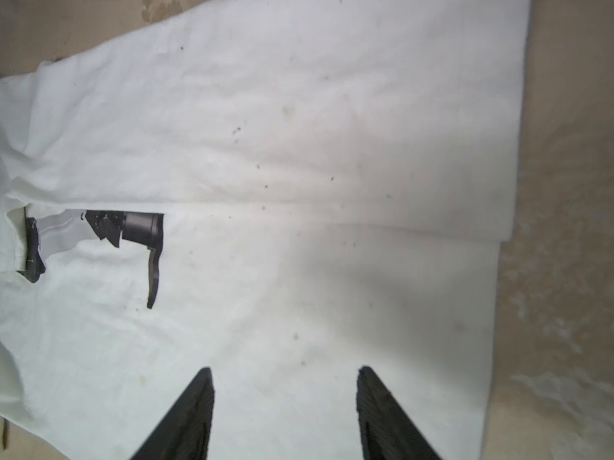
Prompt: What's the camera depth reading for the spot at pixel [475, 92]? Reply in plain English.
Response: The spot at pixel [475, 92] appears at a camera distance of 13.1 cm.

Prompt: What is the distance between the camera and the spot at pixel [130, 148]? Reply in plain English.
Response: The spot at pixel [130, 148] sits 21.6 cm from the camera.

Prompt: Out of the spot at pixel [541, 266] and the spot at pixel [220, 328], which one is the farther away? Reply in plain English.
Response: Between the spot at pixel [541, 266] and the spot at pixel [220, 328], the greater distance from the camera belongs to the spot at pixel [220, 328].

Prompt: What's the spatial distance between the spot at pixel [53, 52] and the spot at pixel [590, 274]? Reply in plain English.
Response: Between the spot at pixel [53, 52] and the spot at pixel [590, 274], the distance is 45.8 cm.

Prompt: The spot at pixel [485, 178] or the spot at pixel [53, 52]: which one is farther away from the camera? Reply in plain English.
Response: Of the spot at pixel [485, 178] and the spot at pixel [53, 52], the one farther from the camera is the spot at pixel [53, 52].

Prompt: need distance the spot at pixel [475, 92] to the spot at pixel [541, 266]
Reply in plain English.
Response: Measured point to point, the spot at pixel [475, 92] and the spot at pixel [541, 266] are 7.5 cm apart.

